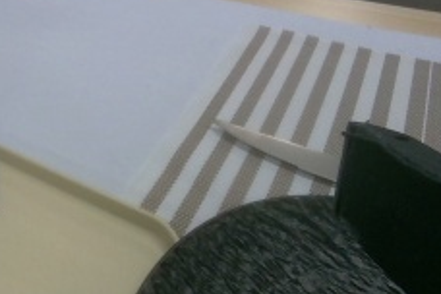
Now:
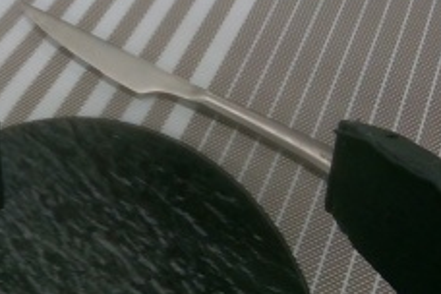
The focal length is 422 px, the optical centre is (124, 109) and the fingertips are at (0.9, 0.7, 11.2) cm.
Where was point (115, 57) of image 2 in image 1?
[303, 154]
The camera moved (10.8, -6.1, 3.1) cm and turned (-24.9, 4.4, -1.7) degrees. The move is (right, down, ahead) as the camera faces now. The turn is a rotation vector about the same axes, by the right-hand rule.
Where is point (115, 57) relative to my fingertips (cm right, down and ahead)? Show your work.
Same point in image 1: (303, 154)
Lens distortion: small
Corrected for the turn = (303, 154) rotated by (24.9, -4.4, 1.7) degrees = (274, -28)
Disparity in x = 274 - 115 = 159 px
Pixels from centre = 274 - 124 = 150 px
Depth = (focal length · move right - pixels from centre · move ahead) / disparity = (422 · 10.8 - 150 · 3.1) / 159 = (4557.6 - 465) / 159 = 4092.6 / 159 = 25.7 cm
Right of the camera = (x - centre x) · depth / focal length = (115 - 124) · 25.7 / 422 = -0.5 cm
Down from the camera = (y - centre y) · depth / focal length = (57 - 109) · 25.7 / 422 = -3.2 cm
Offset = (right, down, depth) - fingertips = (-0.5, -3.2, 25.7) - (0.9, 0.7, 11.2) = (-1.4, -3.9, 14.5) cm
Between the fingers? no
